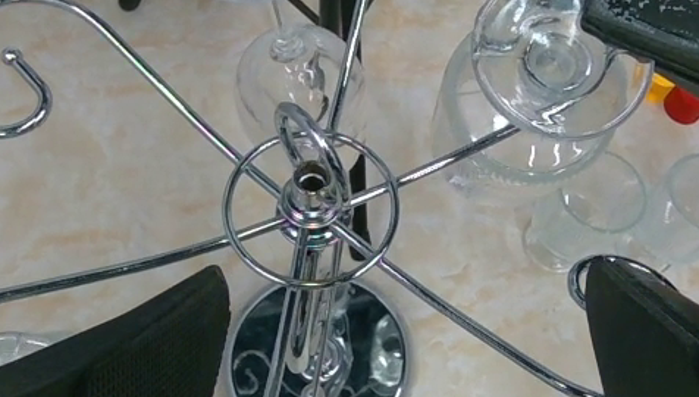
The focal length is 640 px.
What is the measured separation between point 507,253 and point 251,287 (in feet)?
0.71

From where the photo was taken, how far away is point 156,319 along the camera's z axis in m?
0.11

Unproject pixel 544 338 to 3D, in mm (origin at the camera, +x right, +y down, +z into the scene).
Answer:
(162, 116, 513)

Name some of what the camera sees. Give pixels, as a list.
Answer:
- chrome wine glass rack [298, 194]

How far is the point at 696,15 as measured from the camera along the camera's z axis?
0.17 metres

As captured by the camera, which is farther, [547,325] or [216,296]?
[547,325]

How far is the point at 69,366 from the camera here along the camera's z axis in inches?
3.52

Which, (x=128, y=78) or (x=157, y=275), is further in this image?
(x=128, y=78)

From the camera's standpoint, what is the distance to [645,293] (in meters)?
0.11

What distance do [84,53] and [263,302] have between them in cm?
29.9

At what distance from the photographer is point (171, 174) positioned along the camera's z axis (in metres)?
0.56

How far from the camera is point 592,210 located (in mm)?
438

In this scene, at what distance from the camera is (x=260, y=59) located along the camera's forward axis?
32.4 centimetres

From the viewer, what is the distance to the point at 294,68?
0.32 meters

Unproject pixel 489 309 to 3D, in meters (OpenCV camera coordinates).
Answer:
(0.118, 0.093, 0.522)

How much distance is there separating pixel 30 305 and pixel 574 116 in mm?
463

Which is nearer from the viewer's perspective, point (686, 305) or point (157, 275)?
point (686, 305)

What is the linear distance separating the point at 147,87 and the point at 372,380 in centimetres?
33.2
